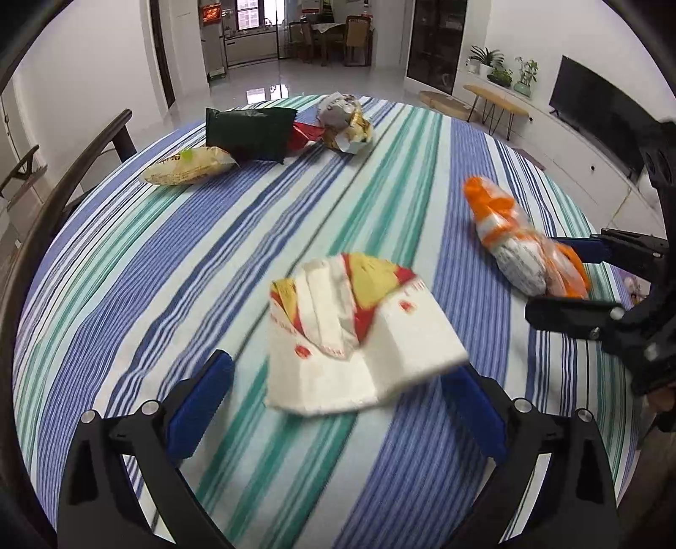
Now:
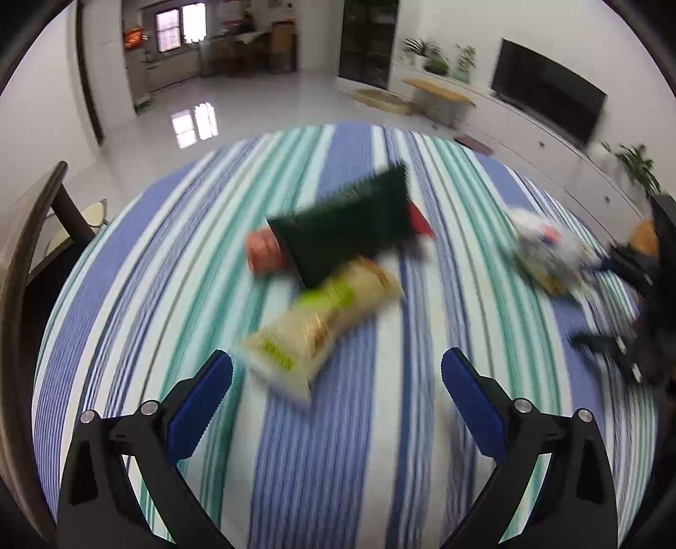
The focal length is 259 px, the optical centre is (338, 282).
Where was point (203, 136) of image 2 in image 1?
hidden
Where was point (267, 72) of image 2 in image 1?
[342, 63]
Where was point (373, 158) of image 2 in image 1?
hidden
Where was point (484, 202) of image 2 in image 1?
[405, 143]
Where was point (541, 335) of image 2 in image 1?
[378, 228]
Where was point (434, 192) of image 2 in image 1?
hidden
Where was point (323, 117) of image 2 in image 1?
hidden
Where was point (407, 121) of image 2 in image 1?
[463, 126]
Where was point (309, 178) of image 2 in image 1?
hidden
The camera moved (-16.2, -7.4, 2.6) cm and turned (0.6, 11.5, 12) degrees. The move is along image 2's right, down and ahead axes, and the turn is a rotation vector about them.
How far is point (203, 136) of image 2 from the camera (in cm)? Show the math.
In image 1: hidden, so can't triangulate
Depth ≈ 137.9 cm
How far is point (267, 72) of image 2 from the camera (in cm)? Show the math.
In image 1: (342, 63)
Lens distortion: too large to triangulate
Depth ≈ 280.1 cm
